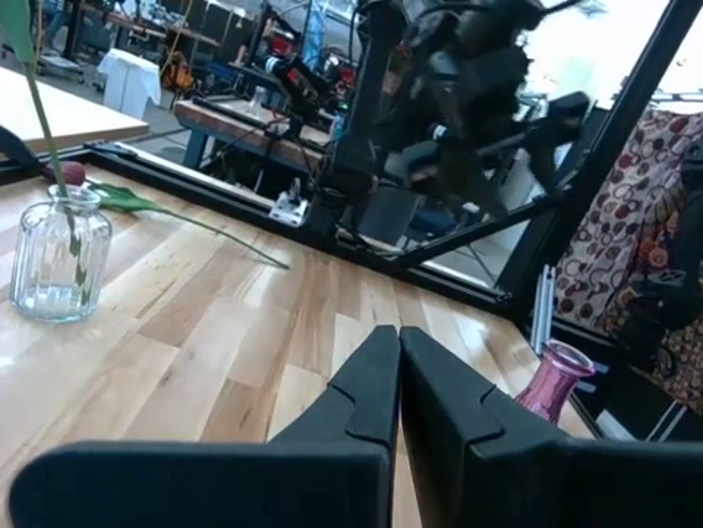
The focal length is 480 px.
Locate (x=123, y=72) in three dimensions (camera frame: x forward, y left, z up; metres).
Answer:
(4.393, 2.100, 1.764)

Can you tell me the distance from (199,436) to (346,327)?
259 mm

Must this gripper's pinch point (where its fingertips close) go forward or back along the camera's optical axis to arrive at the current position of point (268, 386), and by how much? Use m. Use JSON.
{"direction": "forward", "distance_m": 0.291}

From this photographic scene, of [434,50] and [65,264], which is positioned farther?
[434,50]

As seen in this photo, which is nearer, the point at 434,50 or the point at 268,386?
the point at 268,386

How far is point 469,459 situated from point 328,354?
0.44 m

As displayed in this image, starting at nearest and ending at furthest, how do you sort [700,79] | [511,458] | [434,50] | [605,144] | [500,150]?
[511,458]
[500,150]
[434,50]
[605,144]
[700,79]

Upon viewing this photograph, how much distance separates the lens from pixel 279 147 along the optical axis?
5.965 ft

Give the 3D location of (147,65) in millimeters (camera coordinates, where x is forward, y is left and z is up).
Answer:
(4391, 1882, 1831)

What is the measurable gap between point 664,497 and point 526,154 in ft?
1.54

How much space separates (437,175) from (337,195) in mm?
317

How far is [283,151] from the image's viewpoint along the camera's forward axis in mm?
1816

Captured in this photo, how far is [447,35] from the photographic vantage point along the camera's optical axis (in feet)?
1.61

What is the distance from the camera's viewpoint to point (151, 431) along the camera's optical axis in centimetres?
31.0

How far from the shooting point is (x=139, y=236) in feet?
1.86

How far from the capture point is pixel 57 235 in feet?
1.15

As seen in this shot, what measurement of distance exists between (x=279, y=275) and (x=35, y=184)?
0.32 meters

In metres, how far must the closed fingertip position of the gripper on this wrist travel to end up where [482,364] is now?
0.55

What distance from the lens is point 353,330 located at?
56.1cm

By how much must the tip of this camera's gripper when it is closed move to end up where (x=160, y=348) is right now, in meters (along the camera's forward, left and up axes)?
(0.281, 0.168, -0.049)

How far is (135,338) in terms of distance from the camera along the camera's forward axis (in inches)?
15.37

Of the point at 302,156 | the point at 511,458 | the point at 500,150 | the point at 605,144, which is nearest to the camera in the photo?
the point at 511,458

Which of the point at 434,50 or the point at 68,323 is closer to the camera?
the point at 68,323

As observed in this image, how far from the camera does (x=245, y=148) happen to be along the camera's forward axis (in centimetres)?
182.8

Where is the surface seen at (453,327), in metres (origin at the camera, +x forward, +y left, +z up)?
(0.697, -0.150, -0.094)

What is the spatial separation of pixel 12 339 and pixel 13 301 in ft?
0.15

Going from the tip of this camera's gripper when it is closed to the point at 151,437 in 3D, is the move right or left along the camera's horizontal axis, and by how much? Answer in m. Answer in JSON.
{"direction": "left", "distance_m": 0.140}
